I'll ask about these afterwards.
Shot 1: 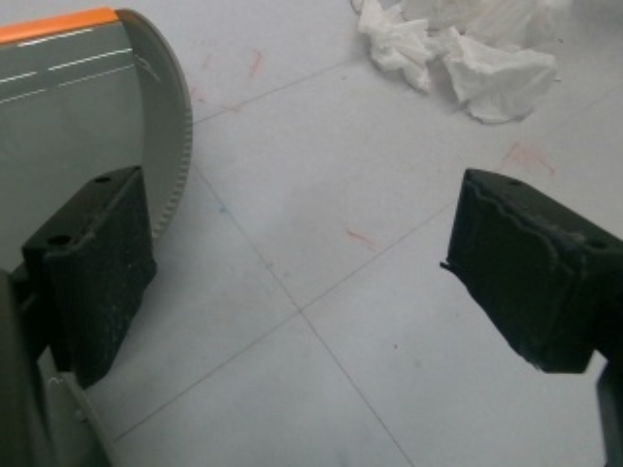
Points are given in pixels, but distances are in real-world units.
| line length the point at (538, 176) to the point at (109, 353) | 21 cm. |
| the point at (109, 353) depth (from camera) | 8 cm. |
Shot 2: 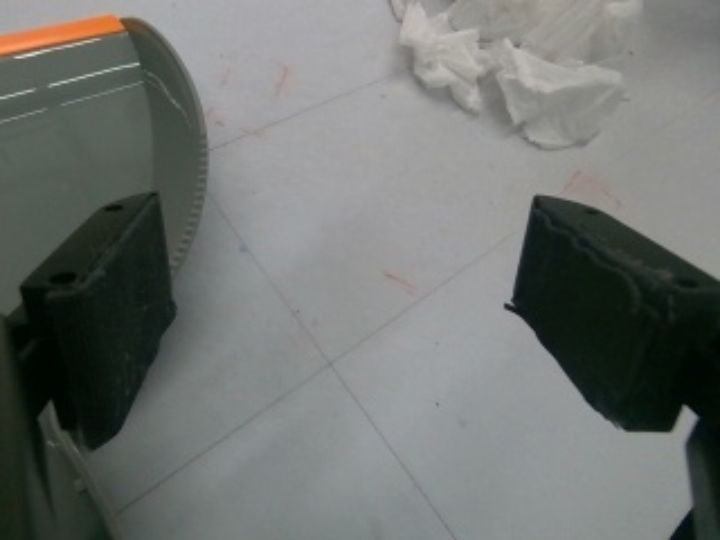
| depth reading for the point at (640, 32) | 30 cm. |
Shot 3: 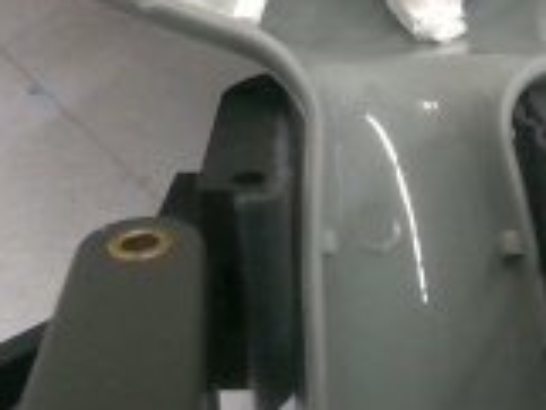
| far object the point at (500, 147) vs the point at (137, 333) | The point at (500, 147). |
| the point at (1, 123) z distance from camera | 15 cm. |
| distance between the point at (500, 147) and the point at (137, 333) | 5 cm. |
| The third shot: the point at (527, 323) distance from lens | 9 cm. |
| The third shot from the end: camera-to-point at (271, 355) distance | 14 cm. |
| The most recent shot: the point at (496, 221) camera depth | 9 cm. |
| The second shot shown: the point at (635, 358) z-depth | 8 cm. |
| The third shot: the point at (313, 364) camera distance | 8 cm. |
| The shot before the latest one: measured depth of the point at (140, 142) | 17 cm. |
